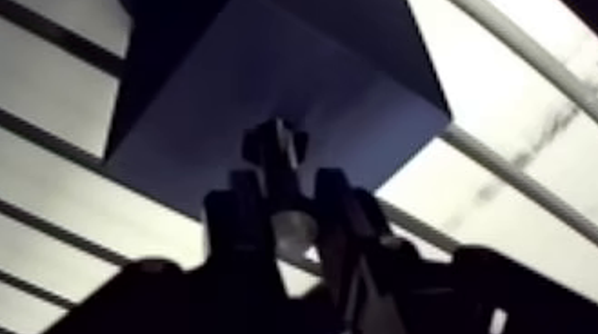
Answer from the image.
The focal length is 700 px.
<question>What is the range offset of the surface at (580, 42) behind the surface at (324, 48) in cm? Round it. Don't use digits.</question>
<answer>nine centimetres</answer>
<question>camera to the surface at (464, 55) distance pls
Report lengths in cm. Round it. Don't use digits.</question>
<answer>twenty-seven centimetres</answer>
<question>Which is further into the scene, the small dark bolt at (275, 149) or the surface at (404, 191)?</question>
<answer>the surface at (404, 191)</answer>
